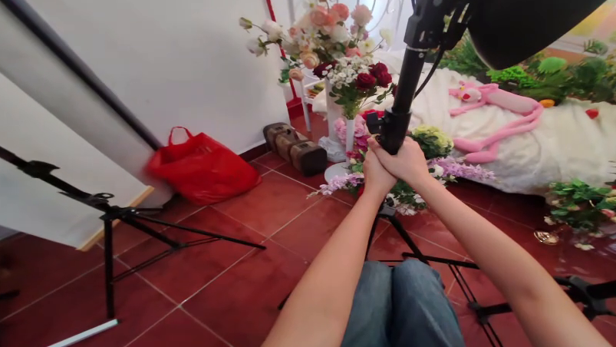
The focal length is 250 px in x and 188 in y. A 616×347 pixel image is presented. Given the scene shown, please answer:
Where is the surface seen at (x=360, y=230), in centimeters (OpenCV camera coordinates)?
(6.7, 9.9, 30.8)

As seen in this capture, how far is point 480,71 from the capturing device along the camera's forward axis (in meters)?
1.934

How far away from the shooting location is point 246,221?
4.707ft

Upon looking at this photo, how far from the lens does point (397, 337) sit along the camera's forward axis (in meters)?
0.425

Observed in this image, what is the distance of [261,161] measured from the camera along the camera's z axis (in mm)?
1931

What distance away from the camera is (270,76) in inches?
59.79

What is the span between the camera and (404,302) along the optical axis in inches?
18.58

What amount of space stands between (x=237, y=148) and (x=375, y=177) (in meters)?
1.589

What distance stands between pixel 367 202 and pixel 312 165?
125.8cm

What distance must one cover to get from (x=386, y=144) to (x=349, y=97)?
2.432ft

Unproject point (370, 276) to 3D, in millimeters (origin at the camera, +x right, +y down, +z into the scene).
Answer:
(143, 327, 545)

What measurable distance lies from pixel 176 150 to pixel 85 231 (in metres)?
0.599

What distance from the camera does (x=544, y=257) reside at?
1.094 meters

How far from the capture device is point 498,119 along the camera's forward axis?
1342mm

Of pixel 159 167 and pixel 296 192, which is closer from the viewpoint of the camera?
pixel 159 167

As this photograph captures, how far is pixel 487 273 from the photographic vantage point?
23.5 cm

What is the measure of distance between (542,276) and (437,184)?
191mm

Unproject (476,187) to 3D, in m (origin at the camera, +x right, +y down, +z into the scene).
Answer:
(1.149, 0.125, 1.452)

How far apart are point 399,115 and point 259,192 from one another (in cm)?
142.9
